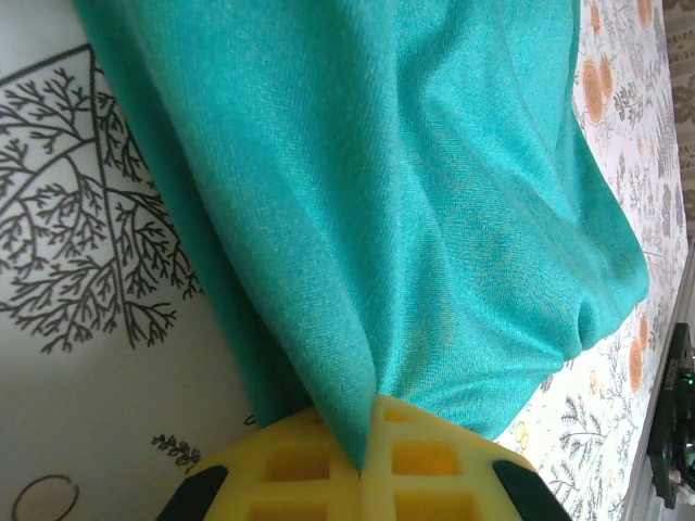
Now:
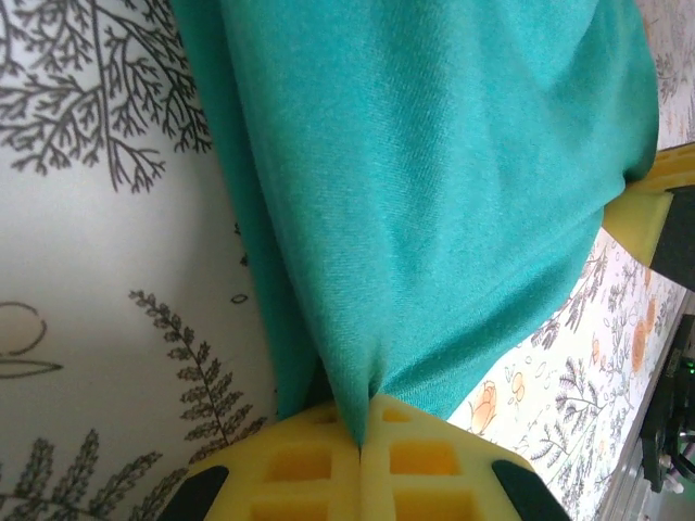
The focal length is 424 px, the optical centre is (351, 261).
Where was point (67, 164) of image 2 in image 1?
[90, 336]
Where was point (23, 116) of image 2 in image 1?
[49, 303]
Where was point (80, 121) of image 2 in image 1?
[99, 294]
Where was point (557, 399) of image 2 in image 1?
[561, 438]
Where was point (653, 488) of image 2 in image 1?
[666, 505]
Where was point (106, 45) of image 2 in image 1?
[117, 219]
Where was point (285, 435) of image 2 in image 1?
on the gripper
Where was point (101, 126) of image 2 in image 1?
[117, 294]
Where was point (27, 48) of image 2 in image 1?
[50, 242]
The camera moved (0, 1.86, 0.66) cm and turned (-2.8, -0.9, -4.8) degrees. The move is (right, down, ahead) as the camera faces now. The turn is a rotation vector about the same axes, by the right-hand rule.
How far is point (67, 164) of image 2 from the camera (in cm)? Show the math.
In image 1: (90, 336)
Lens distortion: small
With the camera's turn undone = (90, 336) rotated by (2.8, 0.9, 4.8) degrees = (96, 293)
Parallax in y = 293 - 164 = 129 px
Pixels from centre = 293 - 261 = 32 px
Depth = (focal length × move down - pixels from centre × move ahead) / parallax = (424 × 1.86 - 32 × 0.66) / 129 = (788.64 - 21.12) / 129 = 767.52 / 129 = 5.9 cm
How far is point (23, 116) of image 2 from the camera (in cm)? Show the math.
In image 1: (49, 303)
Lens distortion: small
With the camera's turn undone = (49, 303) rotated by (2.8, 0.9, 4.8) degrees = (58, 257)
Parallax in y = 257 - 116 = 141 px
Pixels from centre = 257 - 261 = -4 px
Depth = (focal length × move down - pixels from centre × move ahead) / parallax = (424 × 1.86 - (-4) × 0.66) / 141 = (788.64 - (-2.64)) / 141 = 791.28 / 141 = 5.6 cm
